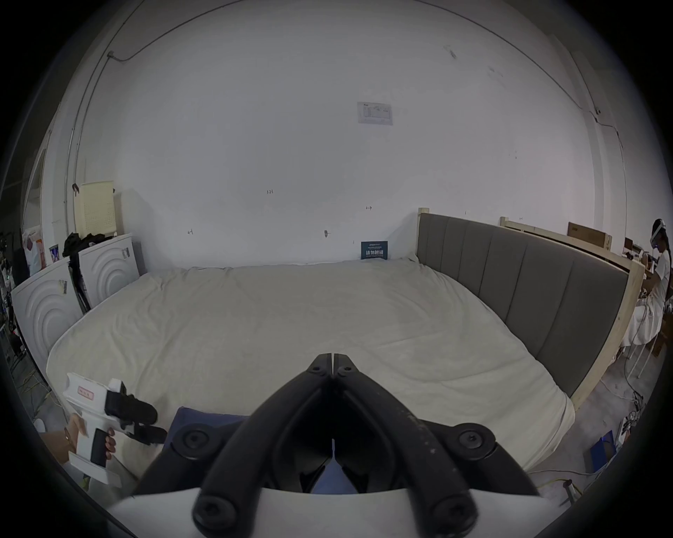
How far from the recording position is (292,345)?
1.668 feet

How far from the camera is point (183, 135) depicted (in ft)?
3.052

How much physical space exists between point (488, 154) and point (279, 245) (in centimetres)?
173.2

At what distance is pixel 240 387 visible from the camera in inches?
14.34

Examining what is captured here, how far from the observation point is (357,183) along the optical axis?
3.780 ft

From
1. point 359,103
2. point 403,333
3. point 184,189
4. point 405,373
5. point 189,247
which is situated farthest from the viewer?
point 189,247

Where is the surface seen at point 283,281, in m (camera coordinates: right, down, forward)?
(-0.257, 0.059, 0.939)

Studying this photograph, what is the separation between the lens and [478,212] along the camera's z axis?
1236mm

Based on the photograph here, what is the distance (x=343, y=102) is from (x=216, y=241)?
1.255m

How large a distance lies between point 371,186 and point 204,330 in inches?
45.31

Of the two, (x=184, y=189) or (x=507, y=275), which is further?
(x=184, y=189)

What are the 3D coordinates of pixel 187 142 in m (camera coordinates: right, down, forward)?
(-1.064, -0.906, 0.955)

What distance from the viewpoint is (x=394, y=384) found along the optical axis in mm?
372

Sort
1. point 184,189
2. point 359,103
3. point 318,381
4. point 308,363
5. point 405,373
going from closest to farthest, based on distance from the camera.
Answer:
point 318,381
point 405,373
point 308,363
point 359,103
point 184,189

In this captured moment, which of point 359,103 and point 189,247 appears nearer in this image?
point 359,103

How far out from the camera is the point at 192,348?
1.492ft

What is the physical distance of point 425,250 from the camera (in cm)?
106.7

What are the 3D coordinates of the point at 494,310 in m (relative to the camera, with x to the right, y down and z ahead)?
(0.522, 0.134, 0.514)

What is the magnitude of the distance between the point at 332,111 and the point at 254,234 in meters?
0.944

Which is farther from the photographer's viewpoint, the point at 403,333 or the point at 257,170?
the point at 257,170

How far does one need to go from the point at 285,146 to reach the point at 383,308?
1.081 metres

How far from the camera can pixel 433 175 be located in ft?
3.766

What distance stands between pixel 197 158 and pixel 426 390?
1.670 m
